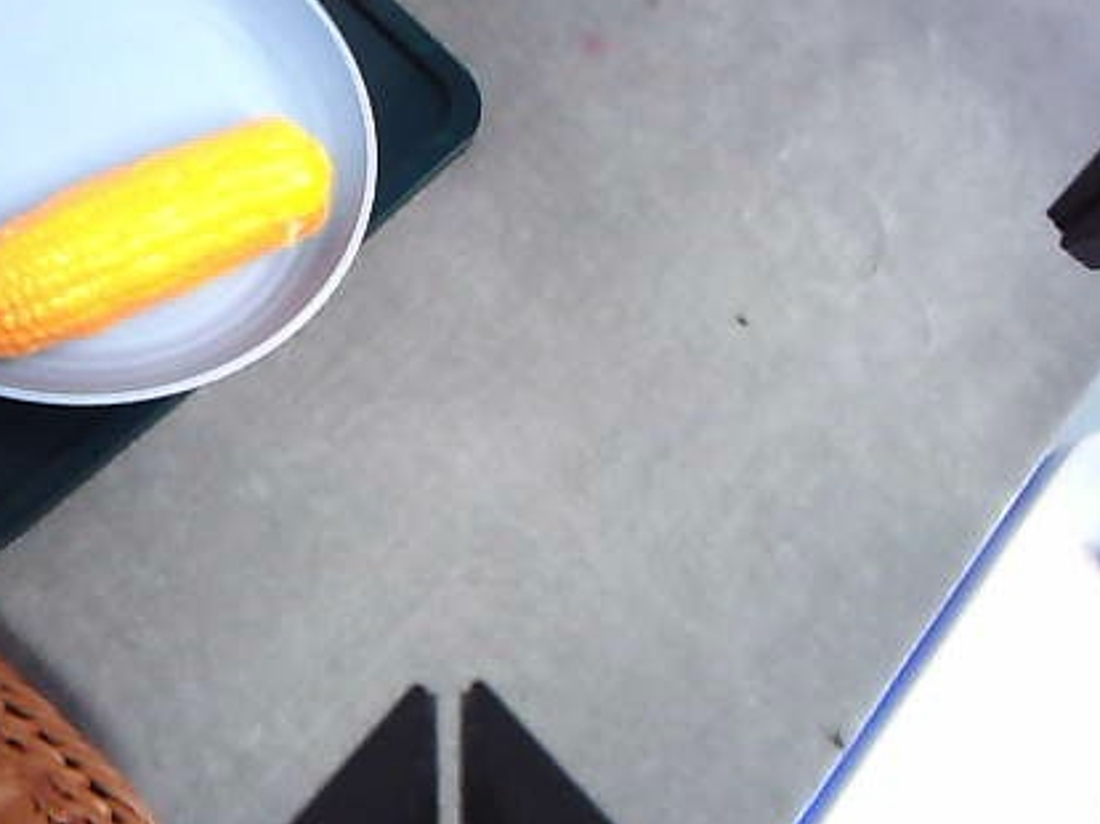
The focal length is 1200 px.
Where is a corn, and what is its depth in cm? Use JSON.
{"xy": [131, 237], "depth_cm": 39.6}
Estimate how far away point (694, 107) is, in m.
0.522
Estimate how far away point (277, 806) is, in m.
0.388
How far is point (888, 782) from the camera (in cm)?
43.7
